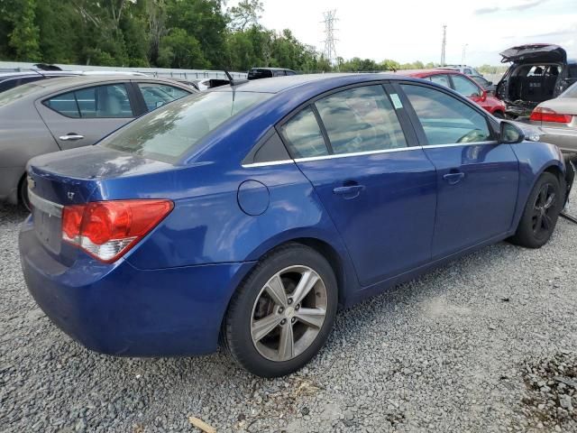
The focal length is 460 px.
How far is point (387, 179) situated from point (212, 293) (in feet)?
4.10

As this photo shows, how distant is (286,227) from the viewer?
2230mm

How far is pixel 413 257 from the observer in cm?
297

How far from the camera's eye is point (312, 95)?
2.62 meters

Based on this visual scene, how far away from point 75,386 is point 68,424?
0.29 metres

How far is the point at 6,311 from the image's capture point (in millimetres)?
3145

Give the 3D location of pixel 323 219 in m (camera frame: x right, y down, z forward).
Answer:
(0.18, 0.02, 2.40)

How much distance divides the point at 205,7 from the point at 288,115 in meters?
75.8

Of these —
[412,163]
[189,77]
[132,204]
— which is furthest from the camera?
[189,77]

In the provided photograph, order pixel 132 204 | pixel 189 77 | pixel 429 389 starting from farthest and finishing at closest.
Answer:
pixel 189 77 > pixel 429 389 > pixel 132 204

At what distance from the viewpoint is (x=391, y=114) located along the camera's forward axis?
2.97 meters

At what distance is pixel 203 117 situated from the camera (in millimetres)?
2637

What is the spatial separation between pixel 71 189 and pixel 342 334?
5.77 ft

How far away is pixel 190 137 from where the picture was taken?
2.41m

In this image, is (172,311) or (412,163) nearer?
(172,311)

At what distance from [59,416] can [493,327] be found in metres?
2.50

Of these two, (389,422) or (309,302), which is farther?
(309,302)

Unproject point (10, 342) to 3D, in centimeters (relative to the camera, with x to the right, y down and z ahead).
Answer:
(-168, 76, 279)

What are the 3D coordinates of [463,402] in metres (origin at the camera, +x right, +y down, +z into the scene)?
(0.85, 0.91, 2.25)

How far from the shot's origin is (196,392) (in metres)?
2.37

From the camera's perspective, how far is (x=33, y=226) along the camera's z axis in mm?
2473

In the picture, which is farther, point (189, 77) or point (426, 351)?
point (189, 77)

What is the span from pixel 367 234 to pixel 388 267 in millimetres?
330
